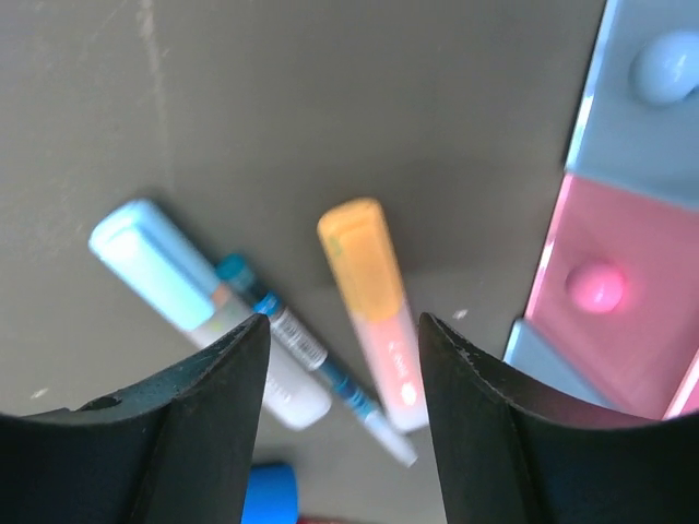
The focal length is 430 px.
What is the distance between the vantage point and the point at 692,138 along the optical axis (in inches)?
4.71

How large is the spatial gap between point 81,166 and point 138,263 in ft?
0.12

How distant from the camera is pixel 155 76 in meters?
0.13

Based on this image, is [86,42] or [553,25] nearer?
[86,42]

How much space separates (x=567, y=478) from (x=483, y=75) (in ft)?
0.44

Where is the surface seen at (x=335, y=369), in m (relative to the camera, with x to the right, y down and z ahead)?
(-0.006, 0.046, 0.188)

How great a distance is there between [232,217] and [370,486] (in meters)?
0.17

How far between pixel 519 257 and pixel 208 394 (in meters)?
0.15

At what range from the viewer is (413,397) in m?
0.19

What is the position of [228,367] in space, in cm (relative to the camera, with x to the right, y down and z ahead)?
(-2.8, 2.4, 9.9)

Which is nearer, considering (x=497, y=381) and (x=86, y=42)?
(x=497, y=381)

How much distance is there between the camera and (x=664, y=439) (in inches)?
1.47

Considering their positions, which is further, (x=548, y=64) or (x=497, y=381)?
(x=548, y=64)

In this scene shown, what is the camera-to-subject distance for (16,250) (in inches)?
5.54

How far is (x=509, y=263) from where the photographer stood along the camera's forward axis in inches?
7.43

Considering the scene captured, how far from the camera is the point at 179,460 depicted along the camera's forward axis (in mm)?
71

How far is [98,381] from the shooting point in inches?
6.71
